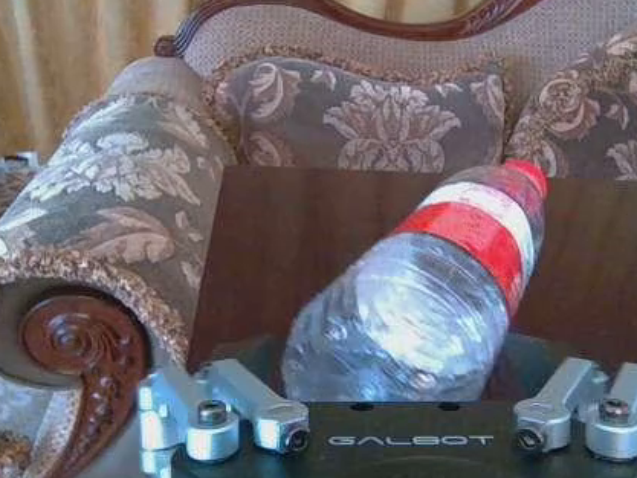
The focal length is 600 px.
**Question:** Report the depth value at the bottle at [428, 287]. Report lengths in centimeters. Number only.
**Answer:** 20.9

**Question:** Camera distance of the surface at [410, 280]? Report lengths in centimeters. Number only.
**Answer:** 21.2

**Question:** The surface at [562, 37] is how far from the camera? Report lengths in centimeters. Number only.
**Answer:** 147.2

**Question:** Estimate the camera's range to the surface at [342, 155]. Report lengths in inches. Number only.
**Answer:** 51.5

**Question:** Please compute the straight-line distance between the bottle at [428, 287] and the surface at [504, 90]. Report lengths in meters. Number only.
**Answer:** 1.318

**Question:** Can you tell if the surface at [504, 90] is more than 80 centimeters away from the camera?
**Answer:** yep

